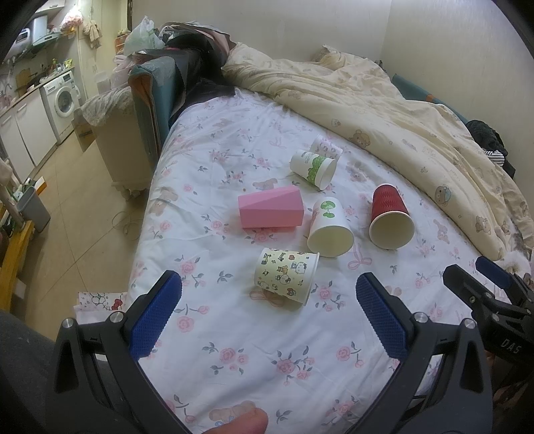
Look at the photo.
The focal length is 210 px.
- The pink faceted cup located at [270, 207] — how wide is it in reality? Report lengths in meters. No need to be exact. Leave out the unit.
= 0.06
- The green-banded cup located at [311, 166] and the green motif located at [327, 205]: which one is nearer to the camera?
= green motif
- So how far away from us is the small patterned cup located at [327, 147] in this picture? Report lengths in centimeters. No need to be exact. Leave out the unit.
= 45
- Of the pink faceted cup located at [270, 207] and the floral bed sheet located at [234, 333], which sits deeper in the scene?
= pink faceted cup
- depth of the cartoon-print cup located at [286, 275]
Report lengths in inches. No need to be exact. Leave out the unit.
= 9
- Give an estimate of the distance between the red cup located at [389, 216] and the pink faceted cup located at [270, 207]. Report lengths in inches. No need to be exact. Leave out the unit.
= 8
